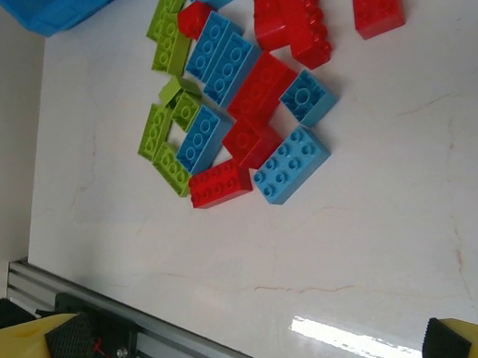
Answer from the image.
In the camera's view, which way, right or left, should the red lego at pixel (378,9) be pushed to move it away from the gripper?
=> right
Rotating the picture 90 degrees counterclockwise, which would sit farther left, the red lego at pixel (378,9) or the blue brick at pixel (308,100)?
=> the red lego
If a tape measure were stretched from the red lego at pixel (378,9) to the light-blue lego at pixel (300,154), which way would it unroll in the image, right or left?
=> left
